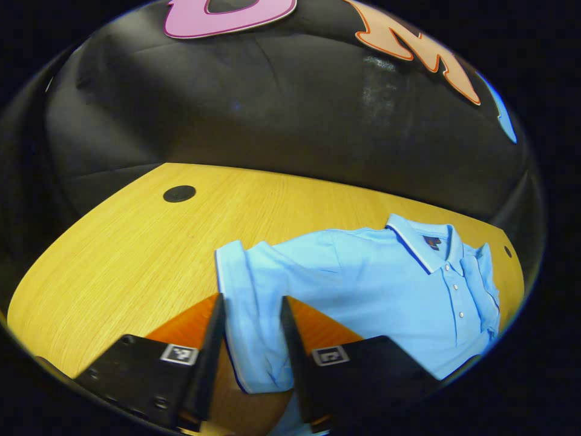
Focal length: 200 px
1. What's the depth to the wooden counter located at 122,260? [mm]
Measured from the camera, the wooden counter located at 122,260 is 134 mm away.
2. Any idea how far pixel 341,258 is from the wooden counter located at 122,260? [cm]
The actual distance between pixel 341,258 and the wooden counter located at 122,260 is close to 22.2 cm.
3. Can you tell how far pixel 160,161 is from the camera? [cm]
Measured from the camera, pixel 160,161 is 31.7 cm away.
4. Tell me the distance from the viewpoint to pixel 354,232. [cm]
From the lens, pixel 354,232 is about 21.8 cm away.
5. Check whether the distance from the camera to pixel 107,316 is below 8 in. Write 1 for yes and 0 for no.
1
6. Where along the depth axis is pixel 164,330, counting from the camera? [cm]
Pixel 164,330 sits 7.0 cm from the camera.
